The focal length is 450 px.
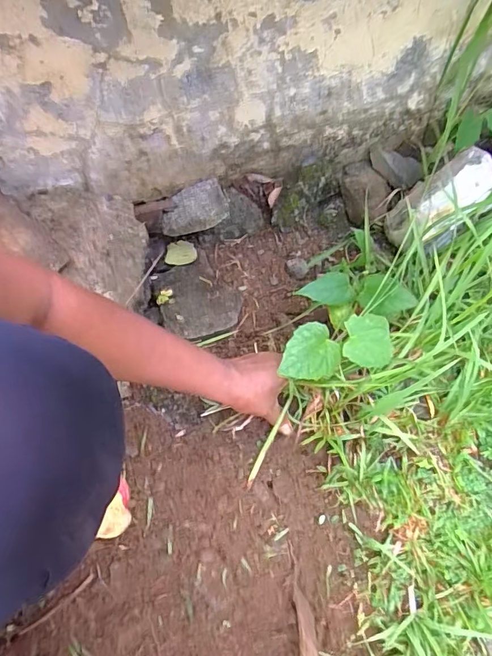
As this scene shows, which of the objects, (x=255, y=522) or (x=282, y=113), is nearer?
(x=255, y=522)

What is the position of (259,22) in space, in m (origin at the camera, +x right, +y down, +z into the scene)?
(0.015, -0.341, 0.498)

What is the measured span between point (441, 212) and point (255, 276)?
27.0 cm

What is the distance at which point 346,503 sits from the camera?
1.825 ft

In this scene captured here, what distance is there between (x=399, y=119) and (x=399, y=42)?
14.7 centimetres

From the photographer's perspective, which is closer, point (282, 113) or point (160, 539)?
point (160, 539)

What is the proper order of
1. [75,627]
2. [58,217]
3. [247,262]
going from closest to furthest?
[75,627] → [58,217] → [247,262]

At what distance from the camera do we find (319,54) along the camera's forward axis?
56.1 cm

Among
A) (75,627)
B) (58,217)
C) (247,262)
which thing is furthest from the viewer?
(247,262)

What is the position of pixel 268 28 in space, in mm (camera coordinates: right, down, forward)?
(25, -341, 508)

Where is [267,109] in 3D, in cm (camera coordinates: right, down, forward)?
(3.0, -30.2, 61.6)

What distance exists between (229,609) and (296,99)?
25.67 inches

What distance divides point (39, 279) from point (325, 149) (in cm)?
55.1

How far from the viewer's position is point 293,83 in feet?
1.938

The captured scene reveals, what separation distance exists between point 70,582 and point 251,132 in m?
0.628

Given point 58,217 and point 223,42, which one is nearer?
point 223,42

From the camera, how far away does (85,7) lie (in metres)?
0.427

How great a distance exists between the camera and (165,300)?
0.623 metres

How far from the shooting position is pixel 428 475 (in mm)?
573

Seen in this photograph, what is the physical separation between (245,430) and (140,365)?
23.2 cm

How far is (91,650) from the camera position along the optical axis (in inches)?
19.43

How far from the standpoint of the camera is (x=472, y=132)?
627mm

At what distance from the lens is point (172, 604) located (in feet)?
1.690
